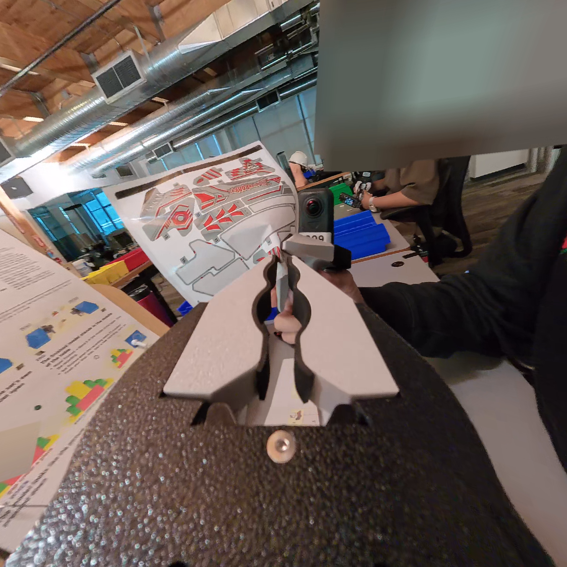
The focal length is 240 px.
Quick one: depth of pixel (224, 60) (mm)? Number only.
4728

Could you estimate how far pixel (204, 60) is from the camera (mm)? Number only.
3124

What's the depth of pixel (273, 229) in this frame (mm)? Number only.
156

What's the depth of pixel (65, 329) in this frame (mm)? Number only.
377

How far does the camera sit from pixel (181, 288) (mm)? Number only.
152

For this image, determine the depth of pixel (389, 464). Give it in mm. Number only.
47

